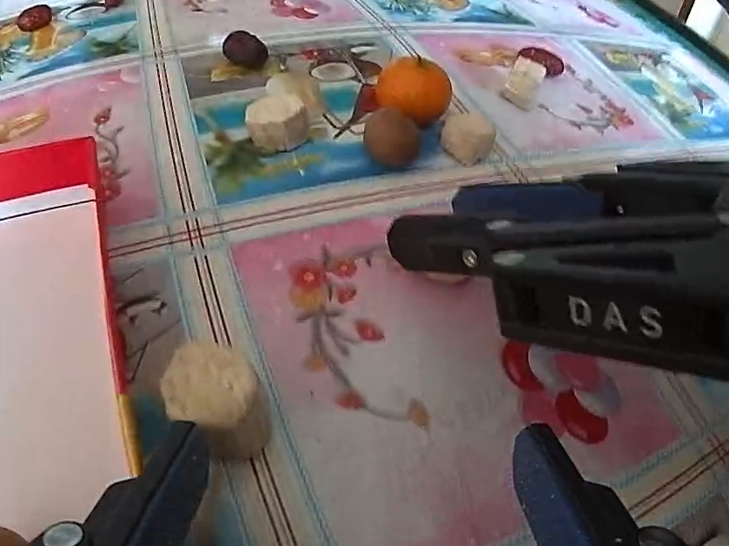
1. How much is the width of the brown fruit at 390,138? Give it in cm.
Maybe 2.4 cm.
2. whats closer to the camera the brown fruit at 390,138 or the pale round chunk at 212,389
The pale round chunk.
